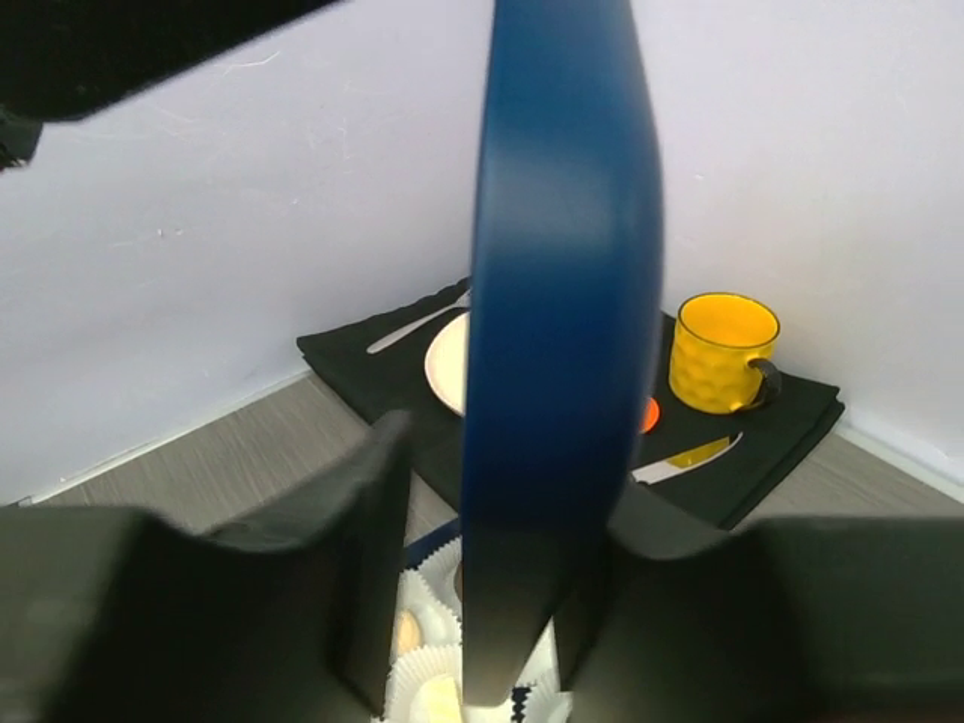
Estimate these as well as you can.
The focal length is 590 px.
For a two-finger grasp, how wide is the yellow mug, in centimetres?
approximately 7.6 cm
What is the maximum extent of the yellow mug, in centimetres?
approximately 11.5 cm
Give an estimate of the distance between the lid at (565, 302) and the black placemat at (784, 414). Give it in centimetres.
approximately 55.8 cm
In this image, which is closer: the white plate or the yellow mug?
the yellow mug
